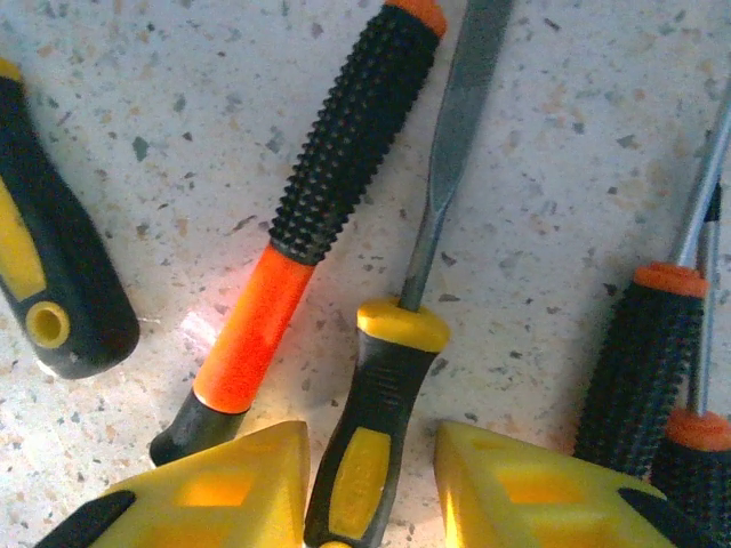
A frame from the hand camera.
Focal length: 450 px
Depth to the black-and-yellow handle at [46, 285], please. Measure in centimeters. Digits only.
7.6

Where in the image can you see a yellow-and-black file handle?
[383, 400]

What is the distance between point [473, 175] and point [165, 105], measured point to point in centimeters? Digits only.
6.0

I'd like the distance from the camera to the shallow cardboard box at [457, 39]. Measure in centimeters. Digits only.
Shallow cardboard box not visible.

